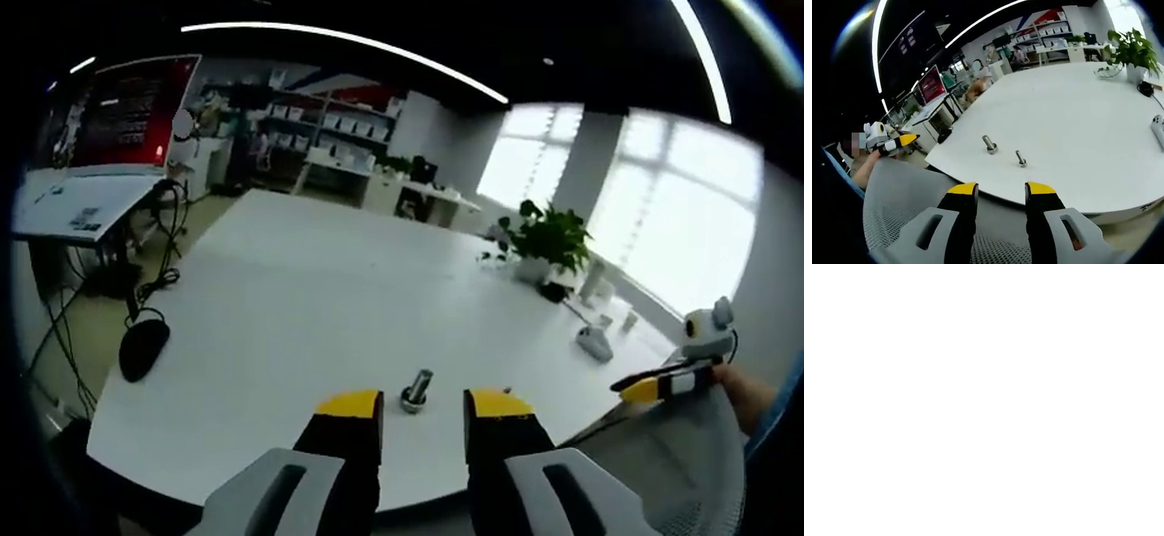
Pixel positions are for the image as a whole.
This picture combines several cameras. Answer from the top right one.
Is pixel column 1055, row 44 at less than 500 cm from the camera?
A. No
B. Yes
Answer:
B.
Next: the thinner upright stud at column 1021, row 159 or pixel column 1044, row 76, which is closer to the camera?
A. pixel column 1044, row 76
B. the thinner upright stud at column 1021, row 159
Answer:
B.
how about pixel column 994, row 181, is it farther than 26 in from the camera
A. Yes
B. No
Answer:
B.
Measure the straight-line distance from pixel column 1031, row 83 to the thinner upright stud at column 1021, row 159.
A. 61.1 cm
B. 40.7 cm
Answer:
A.
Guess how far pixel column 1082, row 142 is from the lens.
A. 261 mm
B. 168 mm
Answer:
A.
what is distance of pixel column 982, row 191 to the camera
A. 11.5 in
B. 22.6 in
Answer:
A.
